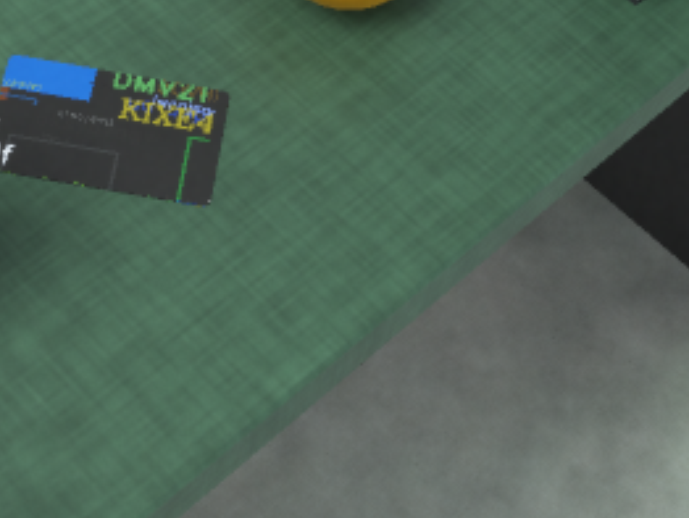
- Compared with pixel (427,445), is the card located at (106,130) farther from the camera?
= no
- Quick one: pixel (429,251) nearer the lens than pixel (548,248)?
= yes
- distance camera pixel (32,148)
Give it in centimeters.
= 61.7
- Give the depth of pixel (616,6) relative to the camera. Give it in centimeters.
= 69.9
